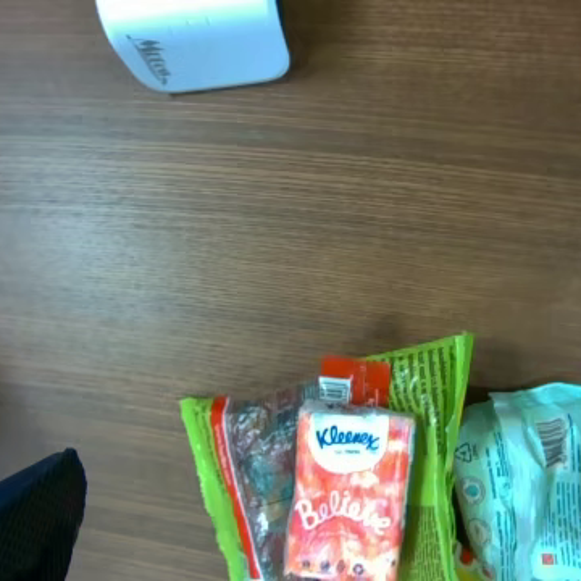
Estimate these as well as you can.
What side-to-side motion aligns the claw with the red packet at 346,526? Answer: With respect to the gripper tips, the lateral displacement of the red packet at 346,526 is 4 mm to the right.
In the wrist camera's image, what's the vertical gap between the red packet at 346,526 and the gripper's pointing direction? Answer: In the wrist camera image, the vertical offset of the red packet at 346,526 from the gripper's pointing line is 112 mm down.
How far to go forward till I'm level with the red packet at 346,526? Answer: The axial distance from the jaws to the red packet at 346,526 is 87 mm.
